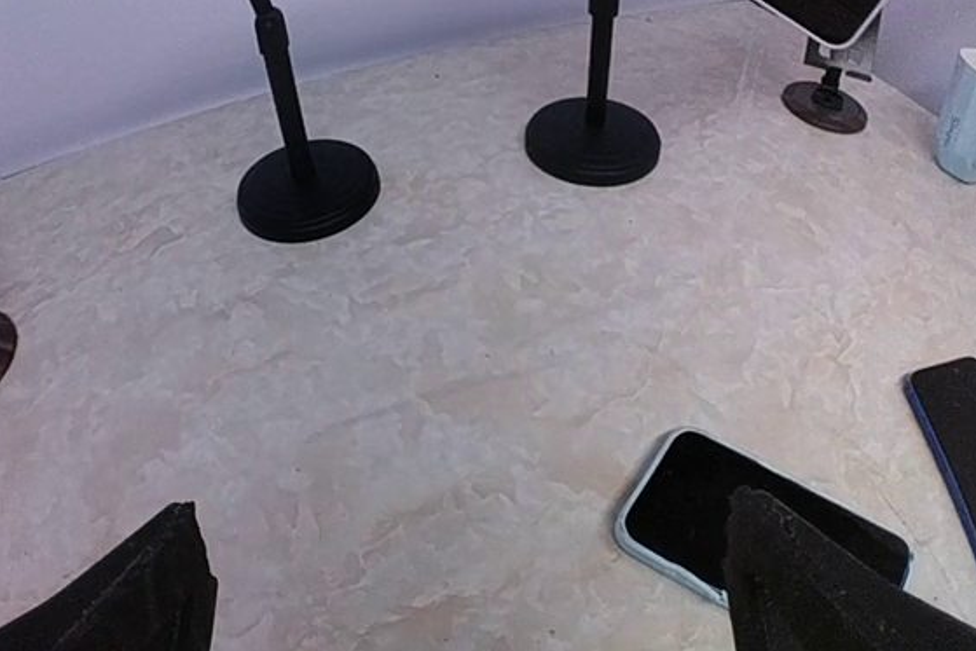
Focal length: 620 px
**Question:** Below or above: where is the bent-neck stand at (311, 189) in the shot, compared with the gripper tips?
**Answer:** above

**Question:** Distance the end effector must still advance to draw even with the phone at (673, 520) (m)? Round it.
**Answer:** 0.11

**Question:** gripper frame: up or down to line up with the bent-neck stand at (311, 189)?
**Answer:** down

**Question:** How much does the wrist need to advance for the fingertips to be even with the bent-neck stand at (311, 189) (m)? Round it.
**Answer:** 0.36

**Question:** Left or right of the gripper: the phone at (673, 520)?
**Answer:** right

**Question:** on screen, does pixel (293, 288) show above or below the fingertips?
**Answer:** above

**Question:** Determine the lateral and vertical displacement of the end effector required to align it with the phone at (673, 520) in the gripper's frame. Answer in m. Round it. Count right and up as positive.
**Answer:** [0.10, -0.15]

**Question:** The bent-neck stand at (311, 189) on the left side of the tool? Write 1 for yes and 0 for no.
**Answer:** 1

